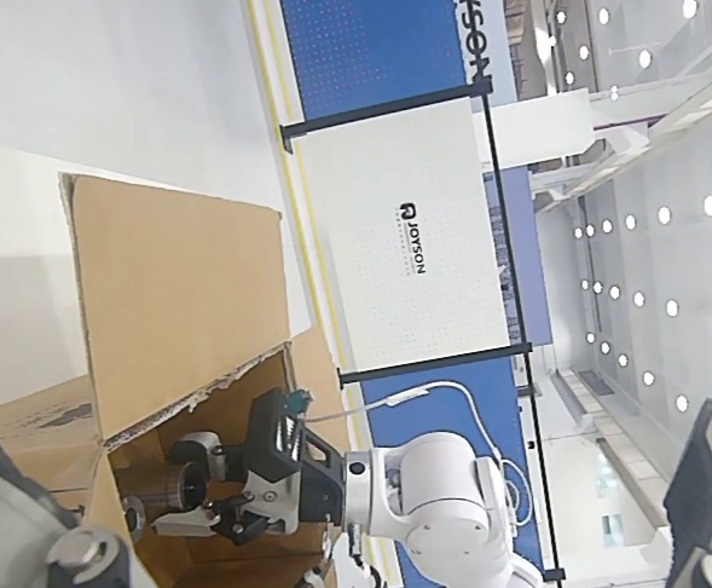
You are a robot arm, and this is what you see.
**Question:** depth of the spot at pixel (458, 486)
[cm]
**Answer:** 49

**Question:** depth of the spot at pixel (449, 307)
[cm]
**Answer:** 262

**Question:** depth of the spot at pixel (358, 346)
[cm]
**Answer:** 271

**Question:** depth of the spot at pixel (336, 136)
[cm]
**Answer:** 274

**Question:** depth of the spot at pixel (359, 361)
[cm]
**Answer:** 272

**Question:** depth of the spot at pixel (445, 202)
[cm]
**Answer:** 265

